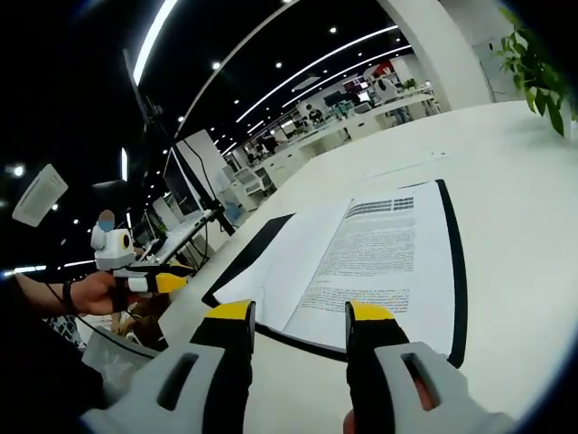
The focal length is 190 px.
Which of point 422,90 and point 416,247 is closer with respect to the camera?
point 416,247

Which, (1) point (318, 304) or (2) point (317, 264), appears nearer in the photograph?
(1) point (318, 304)

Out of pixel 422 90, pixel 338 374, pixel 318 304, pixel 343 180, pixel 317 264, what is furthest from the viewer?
pixel 422 90

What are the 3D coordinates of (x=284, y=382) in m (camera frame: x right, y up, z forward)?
(-0.013, -0.171, 0.151)

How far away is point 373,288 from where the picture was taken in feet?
0.624

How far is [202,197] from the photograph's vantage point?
69.1cm

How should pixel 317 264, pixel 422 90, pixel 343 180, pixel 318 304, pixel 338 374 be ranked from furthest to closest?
pixel 422 90
pixel 343 180
pixel 317 264
pixel 318 304
pixel 338 374

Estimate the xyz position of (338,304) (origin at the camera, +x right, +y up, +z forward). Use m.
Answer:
(0.048, -0.094, 0.200)

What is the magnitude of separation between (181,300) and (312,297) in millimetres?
439

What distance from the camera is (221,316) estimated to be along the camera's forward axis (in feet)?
0.279

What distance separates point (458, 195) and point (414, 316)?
0.219 meters

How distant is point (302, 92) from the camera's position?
16.913ft

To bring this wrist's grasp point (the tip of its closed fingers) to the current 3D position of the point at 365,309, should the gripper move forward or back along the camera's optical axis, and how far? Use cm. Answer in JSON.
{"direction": "back", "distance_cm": 3.4}

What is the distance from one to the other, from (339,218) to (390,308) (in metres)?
0.226

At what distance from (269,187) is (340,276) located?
3236 mm

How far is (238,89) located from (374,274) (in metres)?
5.057

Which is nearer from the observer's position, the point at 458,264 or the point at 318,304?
the point at 458,264

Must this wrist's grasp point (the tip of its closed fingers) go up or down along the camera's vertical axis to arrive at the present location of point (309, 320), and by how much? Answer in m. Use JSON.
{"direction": "down", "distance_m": 0.053}

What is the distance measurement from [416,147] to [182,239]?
2.513 ft

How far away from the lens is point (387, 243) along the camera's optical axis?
23.5 cm

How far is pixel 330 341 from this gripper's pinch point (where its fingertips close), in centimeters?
7.5

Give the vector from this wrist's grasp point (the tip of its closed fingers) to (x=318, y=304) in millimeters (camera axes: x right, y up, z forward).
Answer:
(23, -38, 90)

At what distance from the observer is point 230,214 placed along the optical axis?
392.9cm

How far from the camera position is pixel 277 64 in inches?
134.46

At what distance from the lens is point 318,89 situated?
5.168 m

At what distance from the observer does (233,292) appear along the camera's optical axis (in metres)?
0.341

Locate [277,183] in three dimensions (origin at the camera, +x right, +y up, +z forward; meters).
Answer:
(-0.293, 0.600, 3.015)
